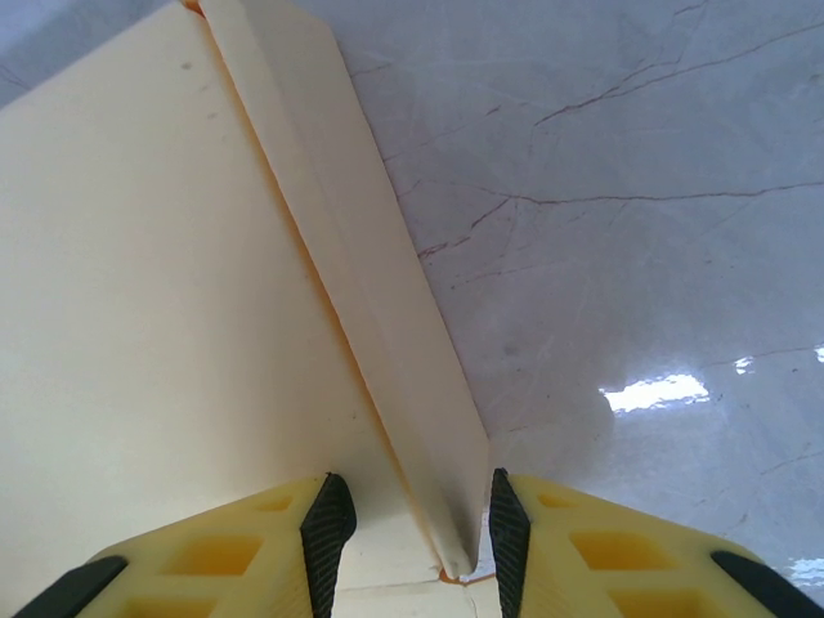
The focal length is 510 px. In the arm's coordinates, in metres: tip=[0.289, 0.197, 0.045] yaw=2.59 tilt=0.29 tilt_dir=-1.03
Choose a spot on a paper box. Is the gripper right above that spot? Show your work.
Paper box: at (155, 258)
Where the gripper would land: (414, 501)
Error right in the image ≈ -0.044 m
Error up in the image ≈ 0.045 m
Image right, in the arm's axes = (cos(yaw), sin(yaw)) = (cos(2.59), sin(2.59)) = (-0.852, 0.524)
Image up, in the arm's axes = (-sin(yaw), cos(yaw)) = (-0.524, -0.852)
Move = error right * image right + error up * image up = -0.044 * (-0.852, 0.524) + 0.045 * (-0.524, -0.852) = (0.014, -0.061) m
Target = tip + move = (0.289, 0.197) + (0.014, -0.061) = (0.303, 0.136) m
Distance to move = sqrt(0.014^2 + (-0.061)^2) = 0.063 m
Lined up (within 0.02 m)? 0.063 >= 0.02, so no
